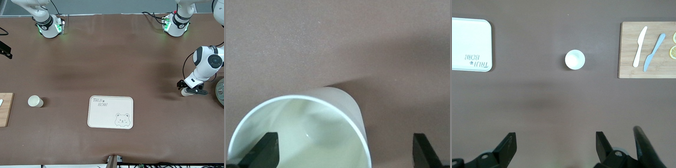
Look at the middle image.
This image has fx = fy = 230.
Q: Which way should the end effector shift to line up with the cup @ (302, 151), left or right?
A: Left.
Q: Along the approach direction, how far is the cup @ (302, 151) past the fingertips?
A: Roughly 17 millimeters.
